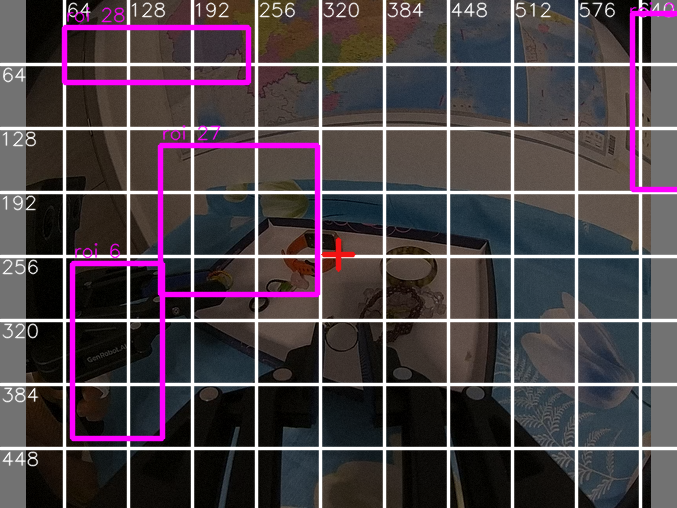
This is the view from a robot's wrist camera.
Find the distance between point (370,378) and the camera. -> about 8.0 cm
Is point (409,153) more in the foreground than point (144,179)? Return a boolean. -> true
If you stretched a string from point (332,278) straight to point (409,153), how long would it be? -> about 20.6 cm
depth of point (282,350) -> about 19.9 cm
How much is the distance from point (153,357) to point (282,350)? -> about 16.5 cm
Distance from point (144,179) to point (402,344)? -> about 116.0 cm
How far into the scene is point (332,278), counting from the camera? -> about 26.0 cm
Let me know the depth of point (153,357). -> about 19.9 cm
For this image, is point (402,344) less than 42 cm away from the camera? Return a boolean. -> true
